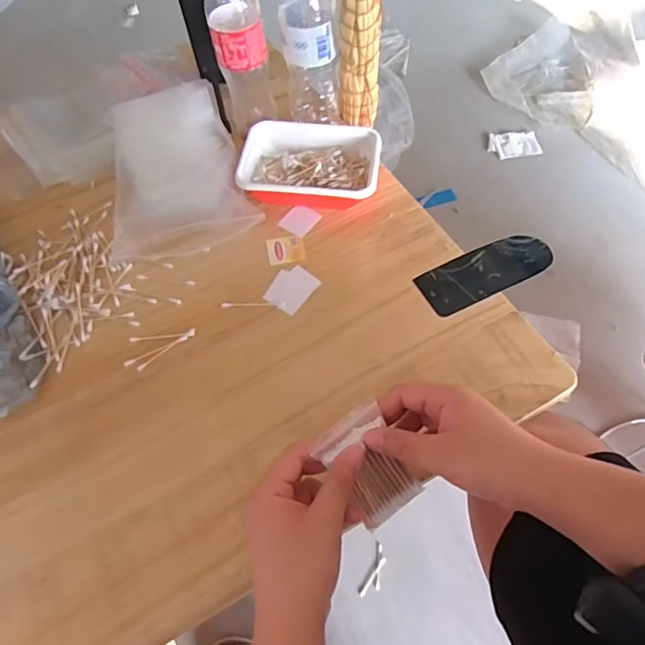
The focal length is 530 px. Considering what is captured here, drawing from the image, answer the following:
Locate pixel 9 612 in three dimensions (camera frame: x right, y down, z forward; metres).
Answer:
(-0.269, 0.249, 0.452)

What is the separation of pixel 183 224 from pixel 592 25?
145.7 centimetres

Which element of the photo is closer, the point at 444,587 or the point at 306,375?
the point at 306,375

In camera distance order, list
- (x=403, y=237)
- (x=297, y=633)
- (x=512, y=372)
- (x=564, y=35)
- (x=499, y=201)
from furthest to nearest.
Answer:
(x=564, y=35)
(x=499, y=201)
(x=403, y=237)
(x=512, y=372)
(x=297, y=633)

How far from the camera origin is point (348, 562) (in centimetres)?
91.8

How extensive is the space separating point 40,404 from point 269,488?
0.289m

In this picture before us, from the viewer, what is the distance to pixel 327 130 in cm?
66.8

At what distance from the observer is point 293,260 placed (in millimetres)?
612

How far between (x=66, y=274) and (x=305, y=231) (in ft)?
0.925

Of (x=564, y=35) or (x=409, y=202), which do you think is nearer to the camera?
(x=409, y=202)

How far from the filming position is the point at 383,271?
597mm

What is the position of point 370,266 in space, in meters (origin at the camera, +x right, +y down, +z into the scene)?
(0.055, -0.064, 0.602)

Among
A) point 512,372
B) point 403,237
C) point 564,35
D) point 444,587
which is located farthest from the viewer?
point 564,35

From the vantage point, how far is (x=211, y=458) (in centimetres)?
50.1

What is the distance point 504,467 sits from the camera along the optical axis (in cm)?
36.2

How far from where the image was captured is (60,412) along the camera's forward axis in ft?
1.736

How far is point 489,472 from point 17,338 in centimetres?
49.5

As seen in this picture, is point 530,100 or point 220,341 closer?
point 220,341

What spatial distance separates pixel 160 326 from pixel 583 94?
4.240ft

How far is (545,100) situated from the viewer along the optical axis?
1369mm

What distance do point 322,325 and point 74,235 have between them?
33.0cm

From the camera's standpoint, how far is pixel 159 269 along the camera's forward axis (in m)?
0.611

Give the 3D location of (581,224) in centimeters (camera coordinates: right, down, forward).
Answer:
(60.2, -22.8, 122.5)
